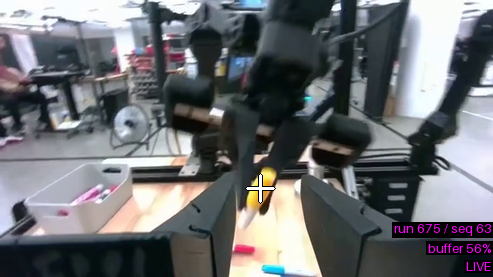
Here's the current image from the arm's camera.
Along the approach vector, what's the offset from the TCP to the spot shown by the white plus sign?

approx. 6.4 centimetres

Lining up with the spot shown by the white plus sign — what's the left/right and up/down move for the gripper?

0.2 centimetres to the left, 4.0 centimetres down

